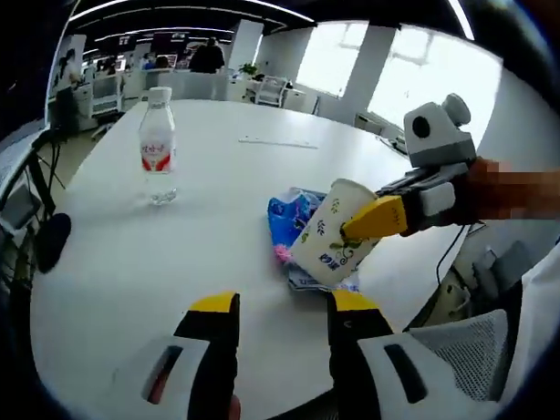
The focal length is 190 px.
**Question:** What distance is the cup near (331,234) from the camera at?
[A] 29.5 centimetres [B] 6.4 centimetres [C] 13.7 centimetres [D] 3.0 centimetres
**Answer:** C

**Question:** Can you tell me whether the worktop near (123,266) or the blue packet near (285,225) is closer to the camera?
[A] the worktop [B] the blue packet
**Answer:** A

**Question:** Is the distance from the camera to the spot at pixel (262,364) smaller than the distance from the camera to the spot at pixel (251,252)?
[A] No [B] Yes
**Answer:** B

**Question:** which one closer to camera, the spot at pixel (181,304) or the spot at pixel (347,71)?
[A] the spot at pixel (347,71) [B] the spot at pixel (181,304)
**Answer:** B

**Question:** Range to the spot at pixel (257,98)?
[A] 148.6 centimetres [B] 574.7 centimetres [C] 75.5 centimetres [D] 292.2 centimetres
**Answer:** D

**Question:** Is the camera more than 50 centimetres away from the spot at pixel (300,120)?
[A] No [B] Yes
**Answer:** B

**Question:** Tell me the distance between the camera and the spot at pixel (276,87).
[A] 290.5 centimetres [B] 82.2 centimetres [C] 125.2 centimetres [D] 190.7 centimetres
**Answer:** A

